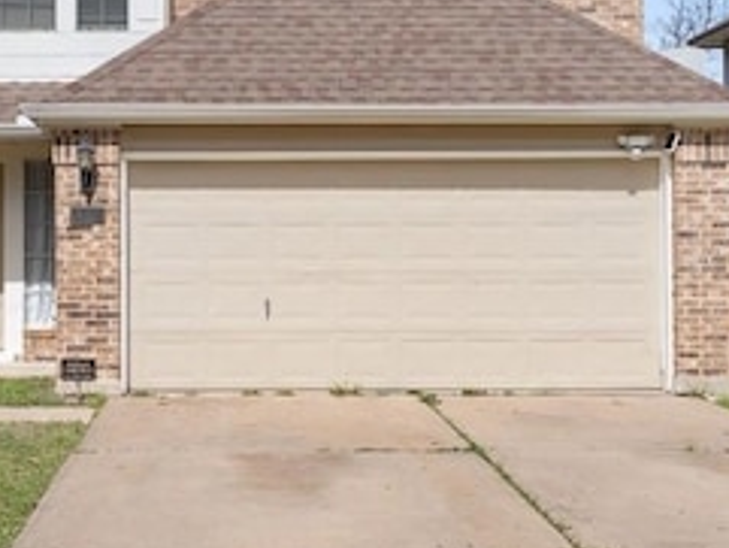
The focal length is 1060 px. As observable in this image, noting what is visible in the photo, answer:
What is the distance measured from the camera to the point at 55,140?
9648 mm

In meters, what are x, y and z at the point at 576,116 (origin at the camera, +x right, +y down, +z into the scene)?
(1.90, -1.45, 9.99)

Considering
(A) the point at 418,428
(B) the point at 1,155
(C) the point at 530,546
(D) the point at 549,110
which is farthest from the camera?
(B) the point at 1,155

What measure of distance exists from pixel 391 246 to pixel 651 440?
119 inches

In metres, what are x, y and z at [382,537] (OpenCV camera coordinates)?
(0.08, 1.32, 5.46)

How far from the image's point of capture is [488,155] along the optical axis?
10.1 meters

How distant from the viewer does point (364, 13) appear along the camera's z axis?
10956 mm

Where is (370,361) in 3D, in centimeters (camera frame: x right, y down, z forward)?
(3, 81, 1003)

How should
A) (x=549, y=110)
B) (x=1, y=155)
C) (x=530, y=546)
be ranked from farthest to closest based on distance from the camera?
1. (x=1, y=155)
2. (x=549, y=110)
3. (x=530, y=546)

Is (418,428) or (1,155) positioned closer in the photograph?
(418,428)

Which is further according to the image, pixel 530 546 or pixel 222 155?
pixel 222 155

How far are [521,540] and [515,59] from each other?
617 centimetres

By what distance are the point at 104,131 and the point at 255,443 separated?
357 centimetres

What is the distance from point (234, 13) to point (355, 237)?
2.77 m

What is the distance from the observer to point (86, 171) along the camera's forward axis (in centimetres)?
954

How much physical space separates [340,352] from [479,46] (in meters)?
3.35

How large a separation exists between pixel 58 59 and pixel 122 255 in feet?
11.7

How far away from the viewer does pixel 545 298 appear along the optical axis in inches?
403

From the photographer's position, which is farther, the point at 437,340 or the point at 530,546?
the point at 437,340

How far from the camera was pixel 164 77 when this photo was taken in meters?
9.84

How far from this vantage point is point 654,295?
1032 cm

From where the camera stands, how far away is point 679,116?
1007cm

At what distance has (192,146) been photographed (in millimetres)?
9748
